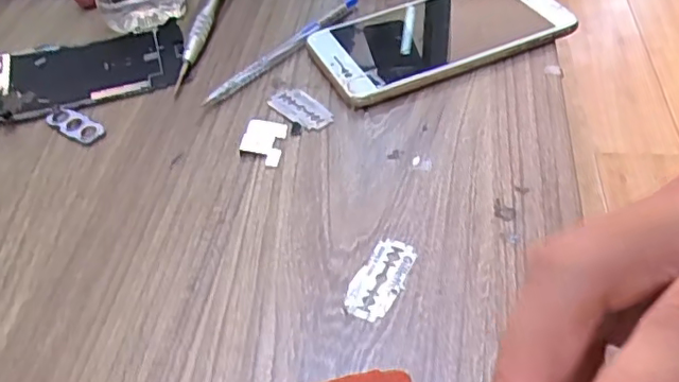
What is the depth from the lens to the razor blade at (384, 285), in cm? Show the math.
Opposite edges: (406, 244), (354, 316)
Actual size parallel to the image plane ≈ 3.8 cm
Apparent size = √((406 - 354)² + (316 - 244)²) = 89 px
Focal length ≈ 630 px
Depth = focal length · actual size / apparent size = 630 · 3.8 / 89 = 26.9 cm
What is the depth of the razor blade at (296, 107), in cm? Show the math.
Opposite edges: (277, 92), (325, 126)
Actual size parallel to the image plane ≈ 3.4 cm
Apparent size = √((325 - 277)² + (126 - 92)²) = 59 px
Depth = focal length · actual size / apparent size = 630 · 3.4 / 59 = 36.3 cm
